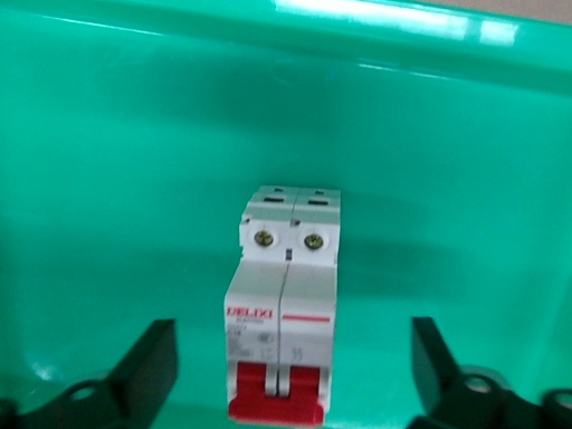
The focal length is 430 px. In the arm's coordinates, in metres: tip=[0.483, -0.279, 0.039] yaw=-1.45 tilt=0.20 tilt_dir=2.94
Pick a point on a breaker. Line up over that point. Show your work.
Breaker: at (284, 304)
Going straight down, the gripper lands at: (293, 328)
Offset right in the image ~ 0.000 m
Offset up in the image ~ 0.024 m
Image right, in the arm's axes = (cos(yaw), sin(yaw)) = (cos(-1.45), sin(-1.45)) = (0.121, -0.993)
Image up, in the arm's axes = (-sin(yaw), cos(yaw)) = (0.993, 0.121)
Move = offset right * image right + offset up * image up = 0.000 * (0.121, -0.993) + 0.024 * (0.993, 0.121) = (0.024, 0.003) m
Goal = tip + move = (0.483, -0.279) + (0.024, 0.003) = (0.507, -0.276) m
Distance to move = sqrt(0.024**2 + 0.003**2) = 0.024 m
Lined up before moving (within 0.02 m)? 0.024 >= 0.02, so no
